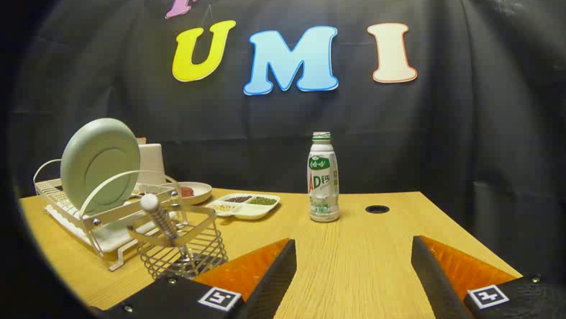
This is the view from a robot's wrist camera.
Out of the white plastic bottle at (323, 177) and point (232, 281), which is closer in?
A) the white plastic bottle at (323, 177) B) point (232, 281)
B
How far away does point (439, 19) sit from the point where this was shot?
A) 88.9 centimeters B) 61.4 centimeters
B
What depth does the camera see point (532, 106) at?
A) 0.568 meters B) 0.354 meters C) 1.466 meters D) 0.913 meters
B
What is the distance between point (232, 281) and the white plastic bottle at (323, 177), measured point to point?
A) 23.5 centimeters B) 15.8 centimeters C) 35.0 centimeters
C
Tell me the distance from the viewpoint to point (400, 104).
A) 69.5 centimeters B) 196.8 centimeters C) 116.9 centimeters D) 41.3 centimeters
A
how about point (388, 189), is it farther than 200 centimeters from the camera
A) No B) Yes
A
